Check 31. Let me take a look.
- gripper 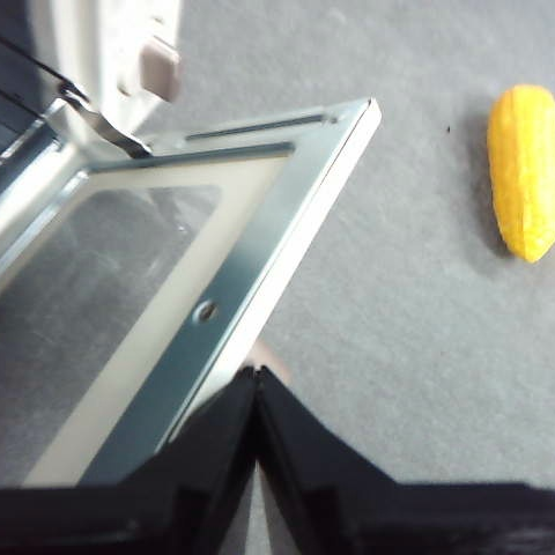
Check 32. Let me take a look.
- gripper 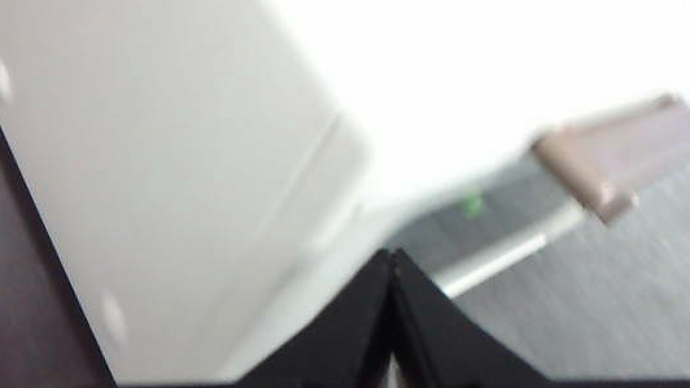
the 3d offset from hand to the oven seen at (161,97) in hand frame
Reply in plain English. The fingertips need to go 6.6cm to the left, 2.6cm up and 5.7cm forward.
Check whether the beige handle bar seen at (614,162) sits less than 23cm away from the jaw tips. yep
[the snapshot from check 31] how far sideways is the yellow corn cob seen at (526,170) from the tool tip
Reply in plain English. Estimate: 17.8cm to the right.
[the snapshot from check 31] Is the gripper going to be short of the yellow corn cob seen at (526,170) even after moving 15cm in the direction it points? yep
